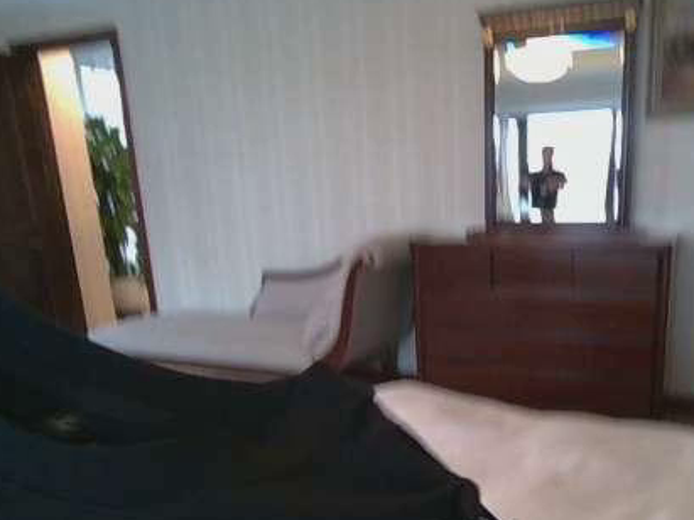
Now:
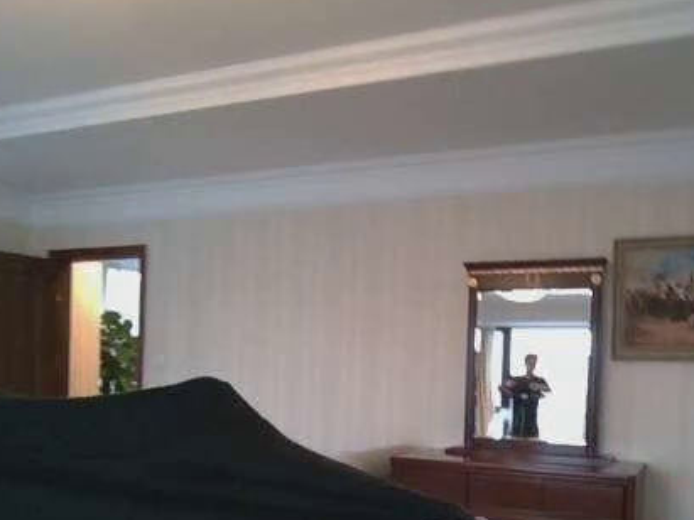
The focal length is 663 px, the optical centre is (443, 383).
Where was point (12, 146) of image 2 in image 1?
out of view
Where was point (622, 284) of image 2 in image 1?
[660, 25]
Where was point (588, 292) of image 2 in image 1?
[619, 45]
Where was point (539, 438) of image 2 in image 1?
[566, 215]
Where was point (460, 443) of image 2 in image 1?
[481, 225]
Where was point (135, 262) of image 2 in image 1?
[109, 51]
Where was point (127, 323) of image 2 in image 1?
[114, 130]
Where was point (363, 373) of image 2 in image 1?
[373, 160]
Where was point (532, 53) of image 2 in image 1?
out of view
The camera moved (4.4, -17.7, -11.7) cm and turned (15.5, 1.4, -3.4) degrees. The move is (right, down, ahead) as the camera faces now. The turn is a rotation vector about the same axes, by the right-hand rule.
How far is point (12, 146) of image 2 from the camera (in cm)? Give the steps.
In image 1: out of view, so can't triangulate
Estimated depth ≈ 375.5 cm
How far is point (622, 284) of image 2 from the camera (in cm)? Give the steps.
In image 1: (660, 25)
Lens distortion: small
Corrected for the turn = (660, 25) rotated by (-15.5, -1.4, 3.4) degrees = (636, 244)
Parallax in y = 244 - 284 = -40 px
Pixels from centre = 244 - 383 = -139 px
Depth = (focal length × move down - pixels from centre × move ahead) / parallax = (663 × (-17.7) - (-139) × (-11.7)) / (-40) = (-11735.1 - 1626.3) / (-40) = -13361.4 / (-40) = 334.0 cm
